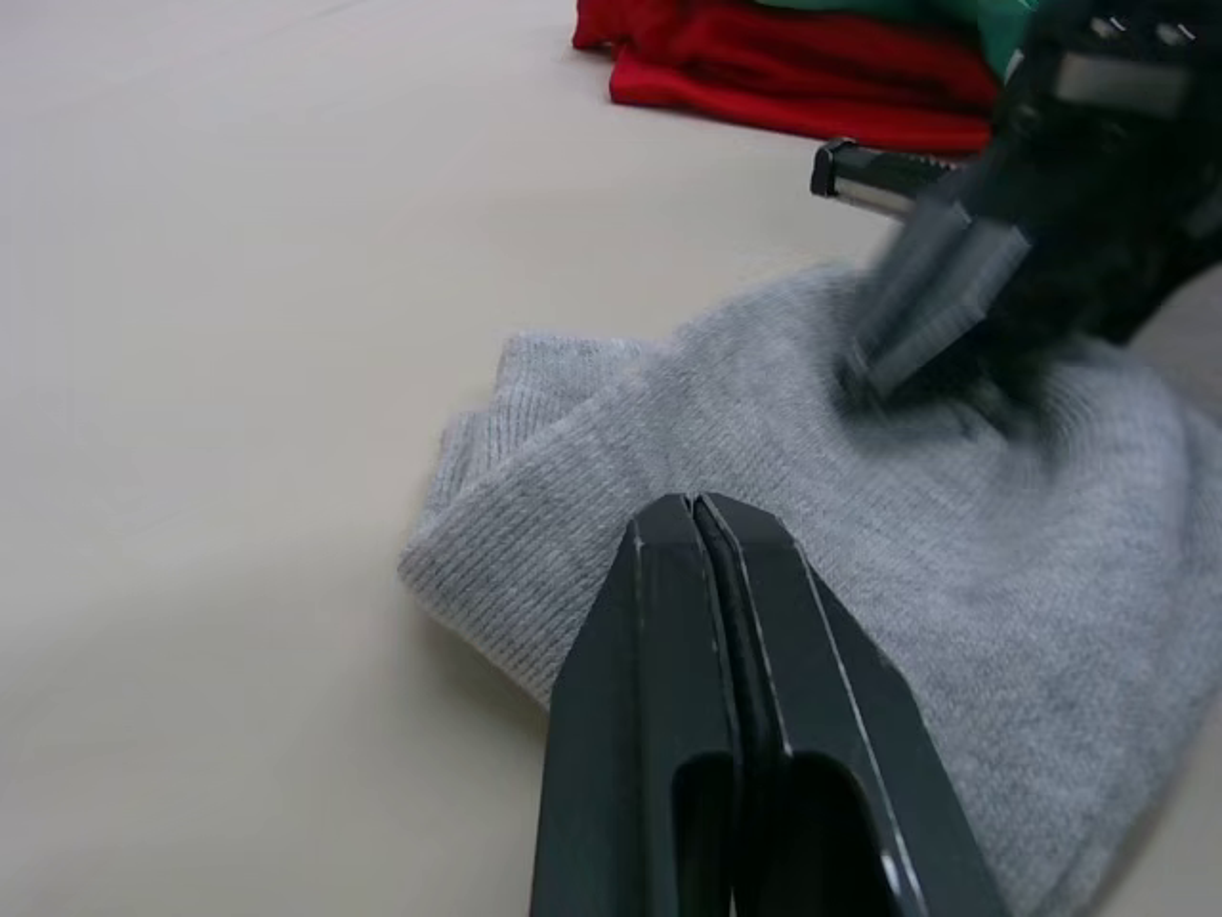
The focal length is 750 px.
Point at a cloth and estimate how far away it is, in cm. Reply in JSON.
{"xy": [1024, 553], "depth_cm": 10.4}
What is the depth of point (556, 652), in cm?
8.8
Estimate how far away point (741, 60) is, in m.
0.294
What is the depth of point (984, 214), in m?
0.129
